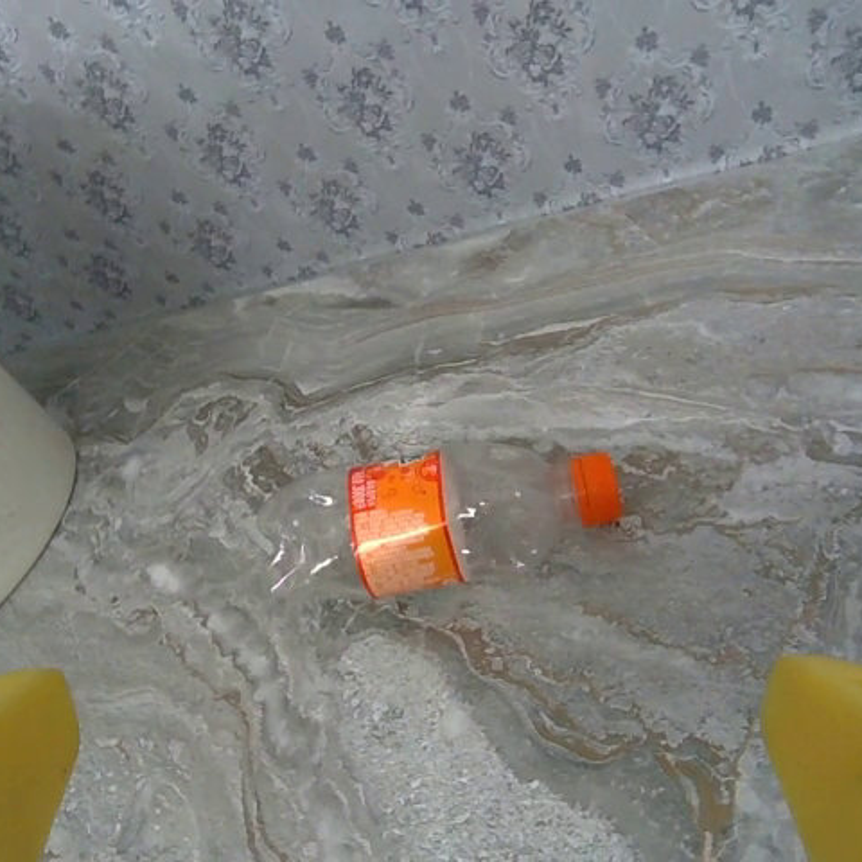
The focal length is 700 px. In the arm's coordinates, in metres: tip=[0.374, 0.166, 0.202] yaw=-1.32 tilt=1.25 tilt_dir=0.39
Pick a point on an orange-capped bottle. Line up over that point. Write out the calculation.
Orange-capped bottle: pixel (446, 521)
Going straight down, the gripper lands: below the image
Offset right in the image ≈ -0.042 m
Offset up in the image ≈ 0.134 m
Image right, in the arm's axes = (cos(yaw), sin(yaw)) = (cos(-1.32), sin(-1.32)) = (0.248, -0.969)
Image up, in the arm's axes = (-sin(yaw), cos(yaw)) = (0.969, 0.248)
Move = offset right × image right + offset up × image up = -0.042 × (0.248, -0.969) + 0.134 × (0.969, 0.248) = (0.119, 0.074) m
Goal = tip + move = (0.374, 0.166) + (0.119, 0.074) = (0.493, 0.240) m
Distance to move = √(0.119² + 0.074²) = 0.140 m
Already lined up (within 0.02 m)? 0.140 ≥ 0.02, so no
